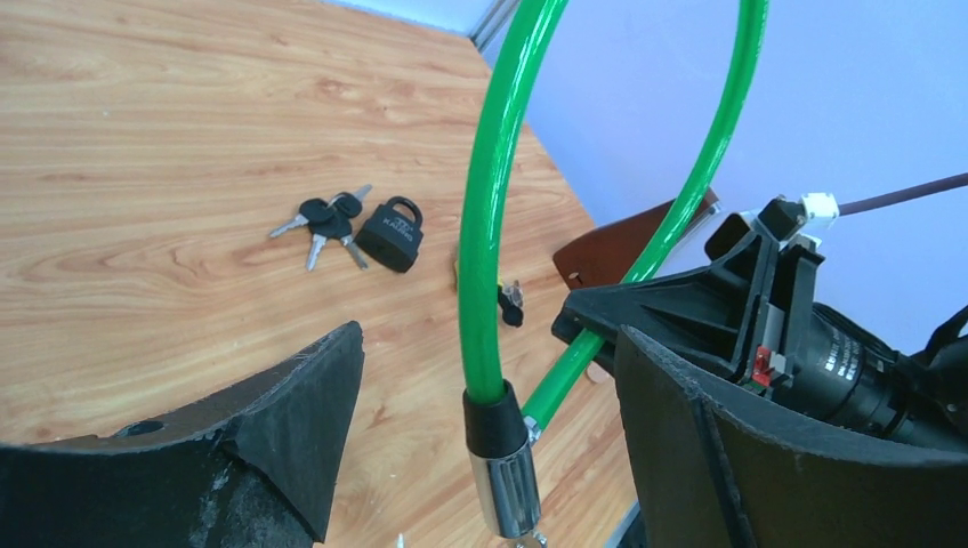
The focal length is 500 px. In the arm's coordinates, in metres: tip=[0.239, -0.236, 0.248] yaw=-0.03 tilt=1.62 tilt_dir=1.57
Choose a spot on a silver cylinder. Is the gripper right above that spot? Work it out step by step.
Silver cylinder: pixel (506, 480)
Spot straight below the gripper: (252, 522)
Error right in the picture ≈ 0.030 m
Error up in the picture ≈ -0.028 m (measured in the arm's xy plane; from this camera angle, the point appears above the landing spot)
Picture right, in the arm's axes = (cos(yaw), sin(yaw)) = (cos(-0.03), sin(-0.03)) = (1.000, -0.030)
Picture up, in the arm's axes = (-sin(yaw), cos(yaw)) = (0.030, 1.000)
Move = error right × picture right + error up × picture up = 0.030 × (1.000, -0.030) + (-0.028) × (0.030, 1.000) = (0.029, -0.029) m
New position = tip + move = (0.239, -0.236) + (0.029, -0.029) = (0.268, -0.265) m
Length of the move = √(0.029² + (-0.029)²) = 0.041 m
Lined up (within 0.02 m)? 0.041 ≥ 0.02, so no
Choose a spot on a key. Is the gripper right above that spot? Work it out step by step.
Key: pixel (314, 211)
Spot straight below the gripper: (252, 522)
Error right in the picture ≈ -0.030 m (measured in the arm's xy plane; from this camera angle, the point appears right of the landing spot)
Error up in the picture ≈ 0.242 m
Picture right, in the arm's axes = (cos(yaw), sin(yaw)) = (cos(-0.03), sin(-0.03)) = (1.000, -0.030)
Picture up, in the arm's axes = (-sin(yaw), cos(yaw)) = (0.030, 1.000)
Move = error right × picture right + error up × picture up = -0.030 × (1.000, -0.030) + 0.242 × (0.030, 1.000) = (-0.023, 0.243) m
New position = tip + move = (0.239, -0.236) + (-0.023, 0.243) = (0.216, 0.007) m
Length of the move = √((-0.023)² + 0.243²) = 0.244 m
Lined up (within 0.02 m)? 0.244 ≥ 0.02, so no
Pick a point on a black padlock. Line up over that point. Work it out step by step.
Black padlock: pixel (388, 236)
Spot straight below the gripper: (252, 522)
Error right in the picture ≈ 0.035 m
Error up in the picture ≈ 0.239 m
Picture right, in the arm's axes = (cos(yaw), sin(yaw)) = (cos(-0.03), sin(-0.03)) = (1.000, -0.030)
Picture up, in the arm's axes = (-sin(yaw), cos(yaw)) = (0.030, 1.000)
Move = error right × picture right + error up × picture up = 0.035 × (1.000, -0.030) + 0.239 × (0.030, 1.000) = (0.042, 0.238) m
New position = tip + move = (0.239, -0.236) + (0.042, 0.238) = (0.281, 0.002) m
Length of the move = √(0.042² + 0.238²) = 0.242 m
Lined up before the move (within 0.02 m)? 0.242 ≥ 0.02, so no
